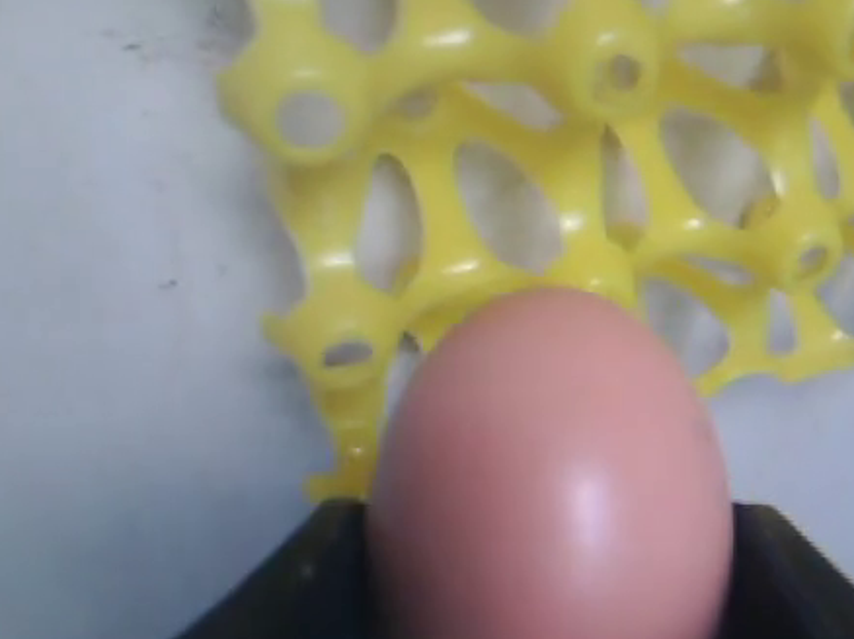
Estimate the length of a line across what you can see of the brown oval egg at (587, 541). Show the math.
True size ≈ 4.0 cm
Opposite edges: (374, 572), (730, 521)
Size in pixels = √((730 − 374)² + (572 − 521)²) = 360 px
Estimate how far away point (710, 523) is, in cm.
10.5
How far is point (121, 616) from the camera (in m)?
0.249
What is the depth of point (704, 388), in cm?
23.9
